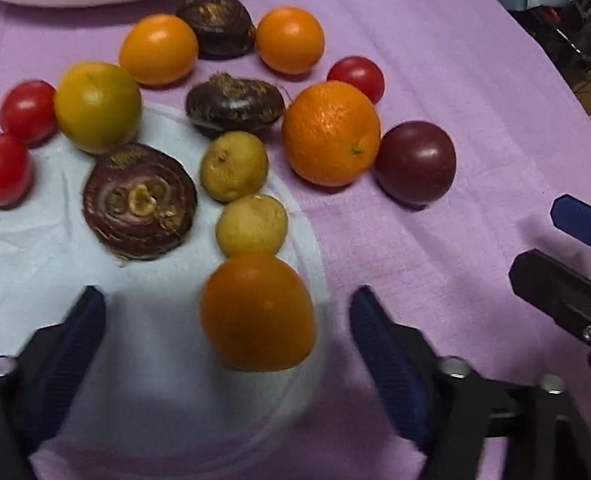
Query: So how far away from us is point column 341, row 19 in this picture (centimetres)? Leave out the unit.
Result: 22.6
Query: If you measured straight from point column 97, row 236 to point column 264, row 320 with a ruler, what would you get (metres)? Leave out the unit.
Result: 0.065
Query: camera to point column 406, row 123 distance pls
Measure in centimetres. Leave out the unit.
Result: 15.8
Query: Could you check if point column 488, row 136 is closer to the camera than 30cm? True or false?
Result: true
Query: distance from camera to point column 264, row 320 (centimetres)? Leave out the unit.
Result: 10.5
